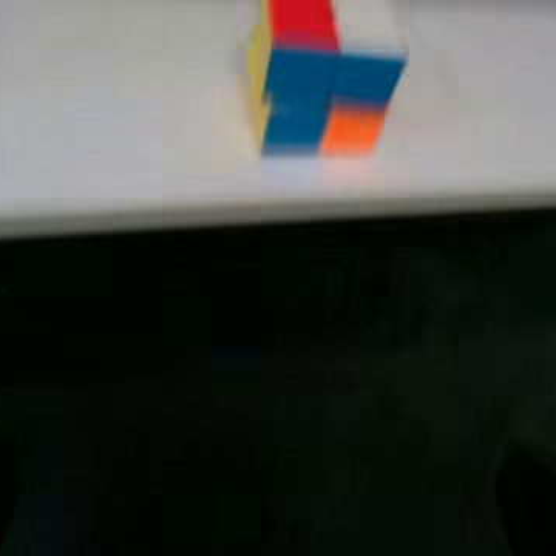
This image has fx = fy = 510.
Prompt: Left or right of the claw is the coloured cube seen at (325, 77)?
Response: That's right.

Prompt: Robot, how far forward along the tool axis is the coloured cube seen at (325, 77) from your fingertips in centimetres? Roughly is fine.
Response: 14 cm or so.

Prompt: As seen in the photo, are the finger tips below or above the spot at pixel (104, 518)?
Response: In the photo, the finger tips are above the spot at pixel (104, 518).

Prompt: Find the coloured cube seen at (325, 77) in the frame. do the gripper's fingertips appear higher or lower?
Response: The gripper's fingertips are lower in the frame.

